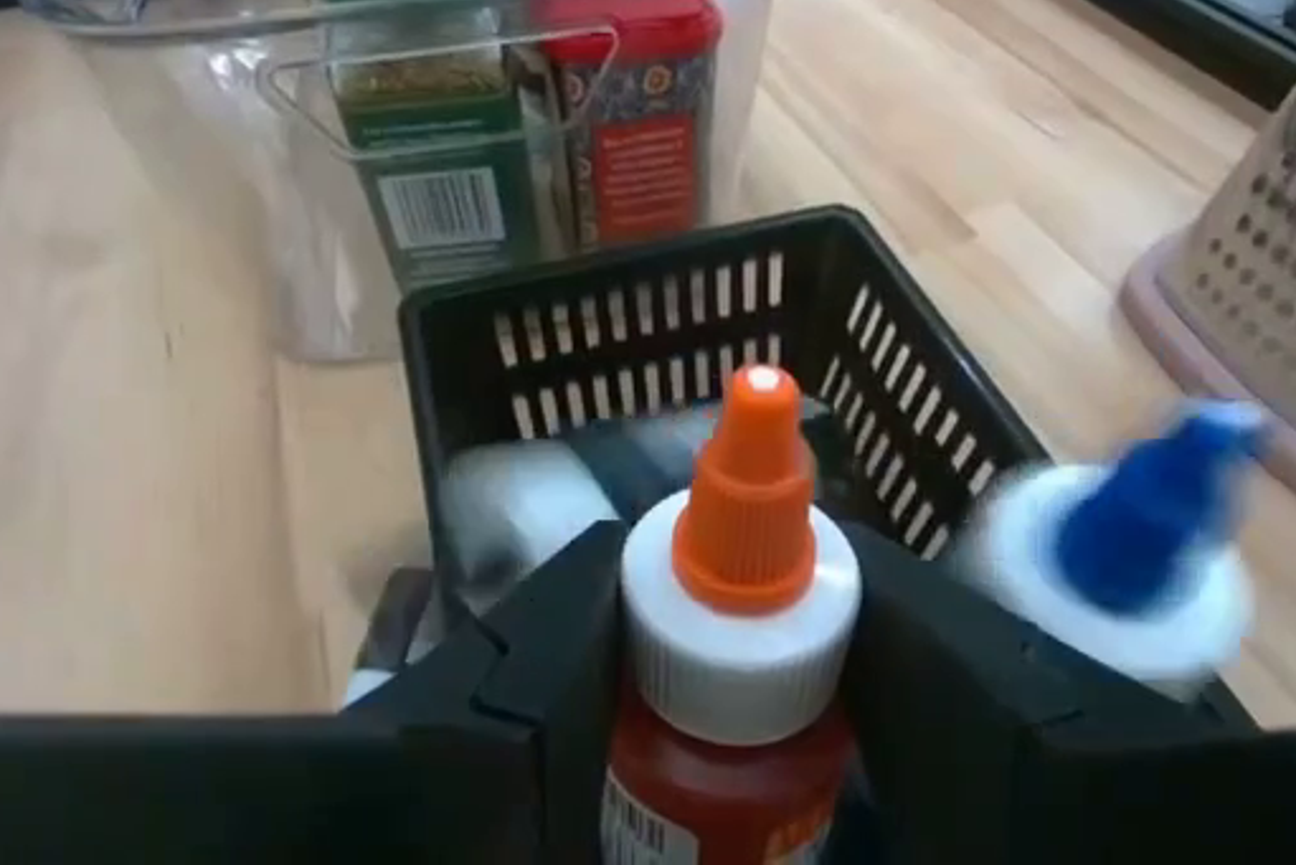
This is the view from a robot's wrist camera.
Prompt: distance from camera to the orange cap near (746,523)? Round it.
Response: Close to 8 centimeters.

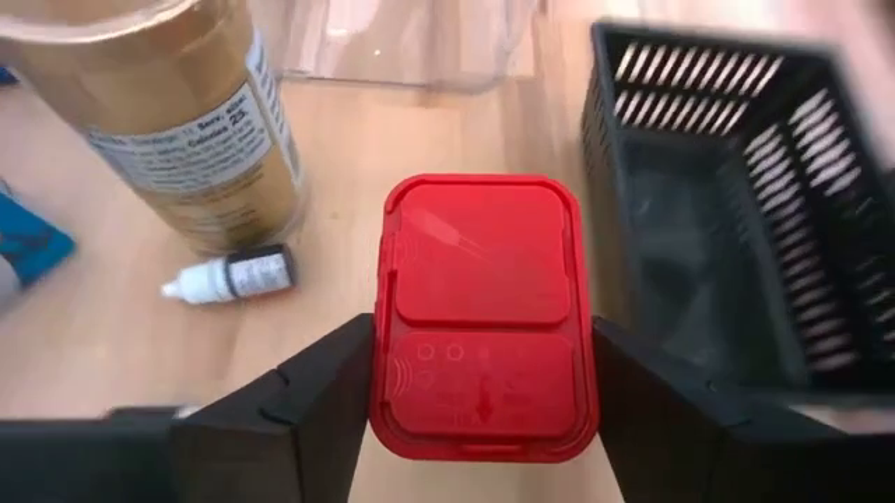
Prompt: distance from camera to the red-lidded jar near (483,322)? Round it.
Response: Close to 10 centimeters.

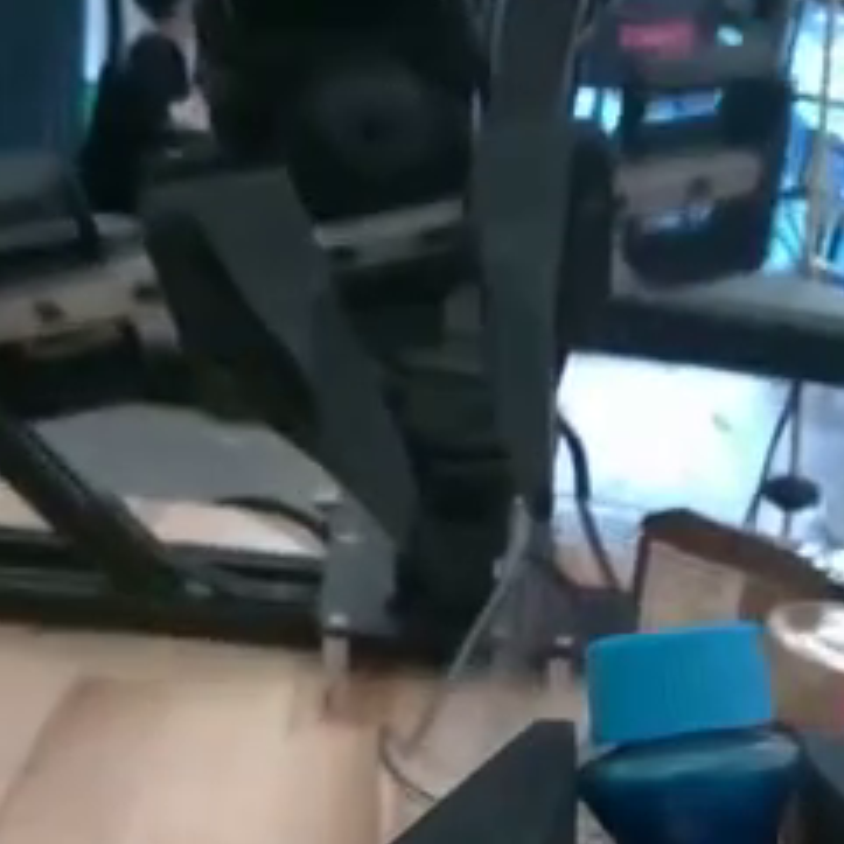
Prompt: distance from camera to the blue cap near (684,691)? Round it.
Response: Close to 10 centimeters.

